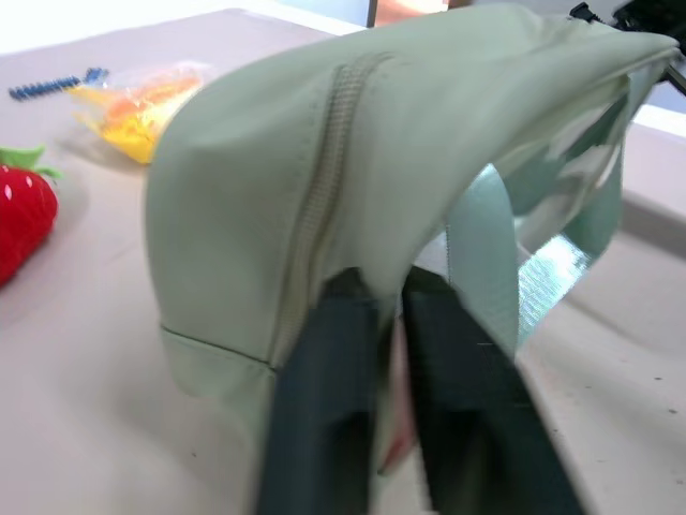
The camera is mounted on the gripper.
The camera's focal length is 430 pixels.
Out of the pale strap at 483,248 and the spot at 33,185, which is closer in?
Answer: pale strap at 483,248
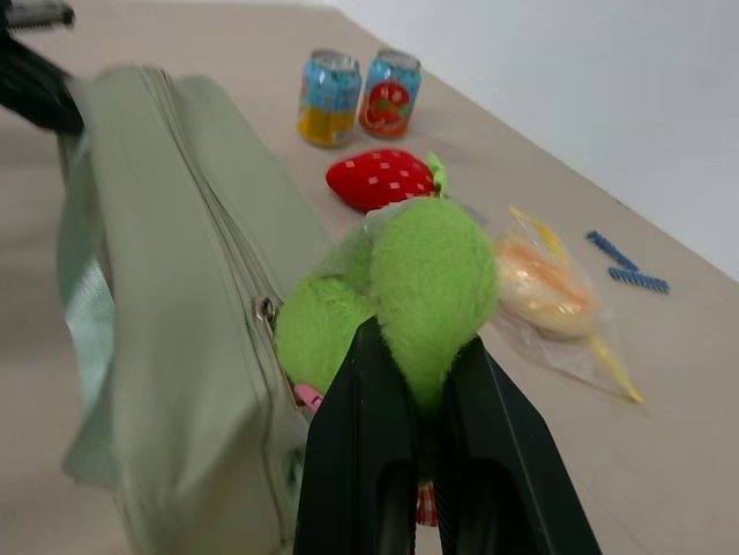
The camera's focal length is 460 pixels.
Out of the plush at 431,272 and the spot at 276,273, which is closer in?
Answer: plush at 431,272
